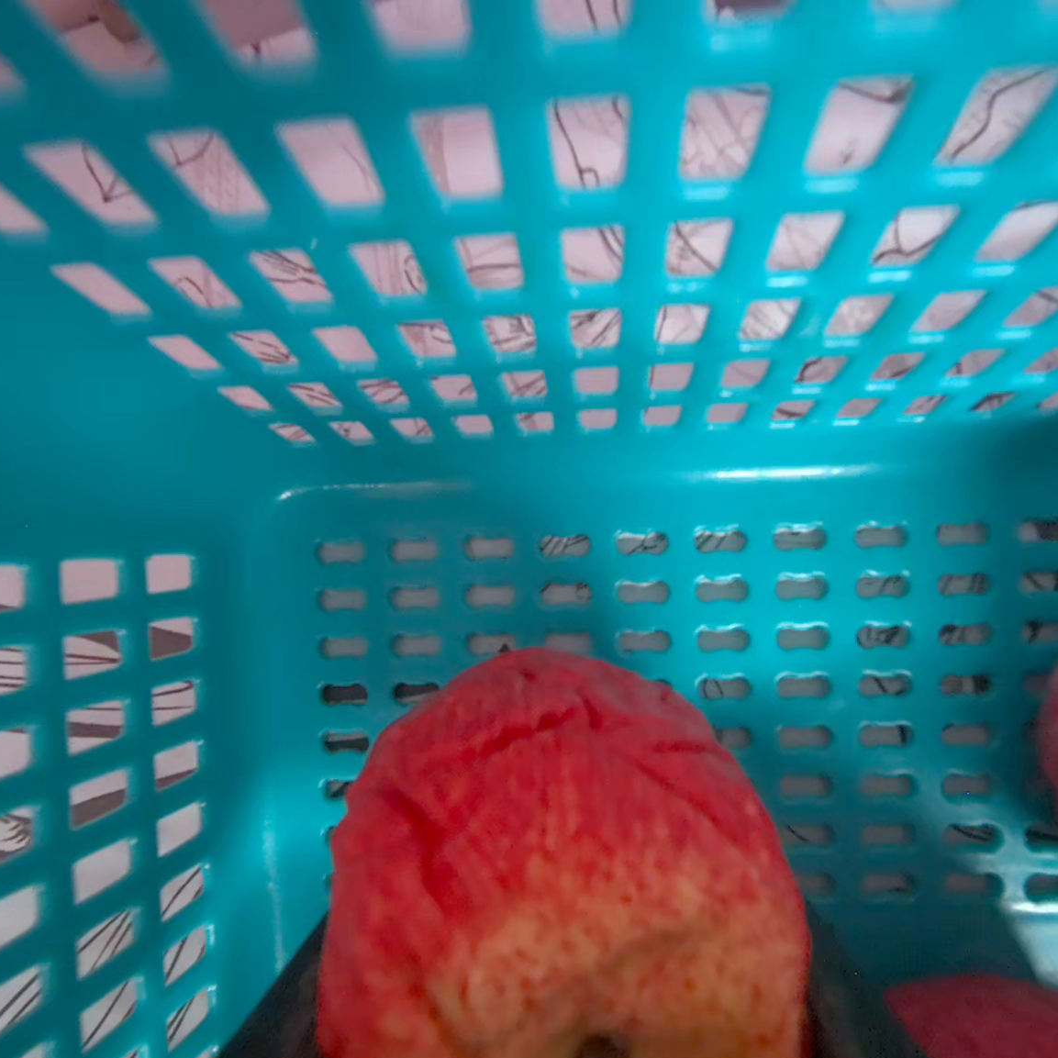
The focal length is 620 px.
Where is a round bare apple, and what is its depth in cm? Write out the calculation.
Position in the image: (561, 857)
Endpoints: (333, 874), (792, 874)
Size in the image = 792 - 333 = 459 px
True size: about 4.6 cm
Distance = focal length * true size / size in the image = 620 * 4.6 / 459 = 6.2 cm
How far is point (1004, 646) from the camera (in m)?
0.116
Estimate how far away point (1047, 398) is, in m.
0.098
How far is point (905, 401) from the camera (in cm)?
9.8
